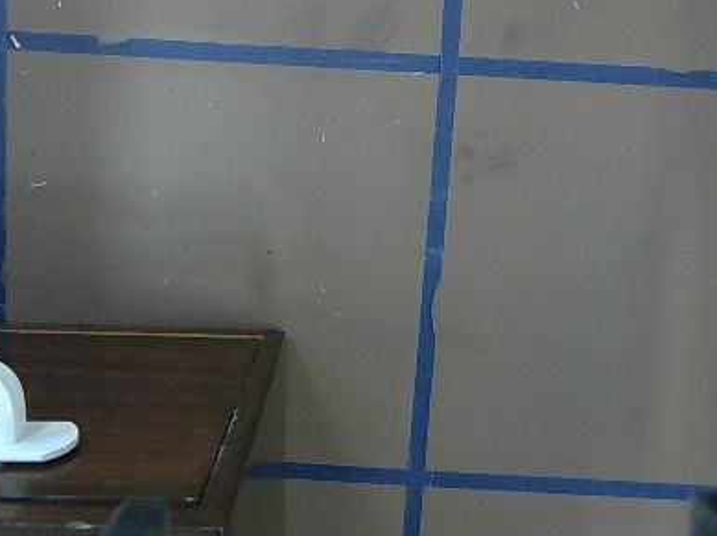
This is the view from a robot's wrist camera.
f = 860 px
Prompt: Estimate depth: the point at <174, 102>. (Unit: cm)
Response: 46.2 cm

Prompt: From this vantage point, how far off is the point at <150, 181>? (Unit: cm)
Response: 47.2 cm

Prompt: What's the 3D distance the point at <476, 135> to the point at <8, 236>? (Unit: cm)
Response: 26.7 cm

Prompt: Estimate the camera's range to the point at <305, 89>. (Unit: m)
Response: 0.460 m

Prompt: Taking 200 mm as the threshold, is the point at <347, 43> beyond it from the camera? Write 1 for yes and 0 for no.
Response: 1

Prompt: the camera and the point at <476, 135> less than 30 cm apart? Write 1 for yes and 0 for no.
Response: 0

